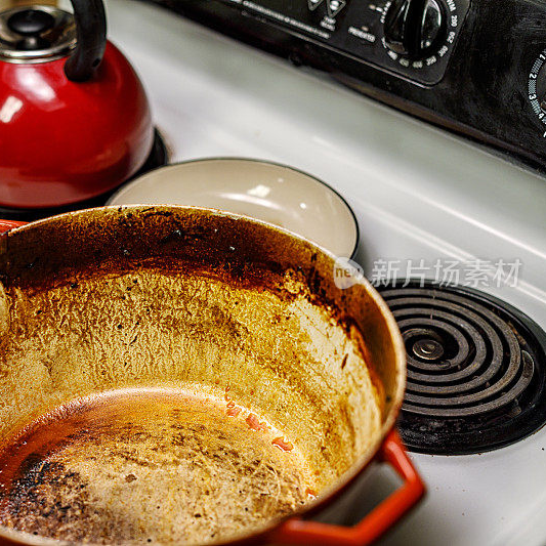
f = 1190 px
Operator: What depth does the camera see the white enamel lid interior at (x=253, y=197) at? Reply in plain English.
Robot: Roughly 109.8 cm.
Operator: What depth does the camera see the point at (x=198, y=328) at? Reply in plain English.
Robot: Roughly 96.7 cm.
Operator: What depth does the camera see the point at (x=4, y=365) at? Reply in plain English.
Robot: Roughly 94.1 cm.
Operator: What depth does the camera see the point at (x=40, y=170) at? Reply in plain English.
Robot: Roughly 103.7 cm.
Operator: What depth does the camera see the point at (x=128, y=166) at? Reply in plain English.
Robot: Roughly 108.5 cm.
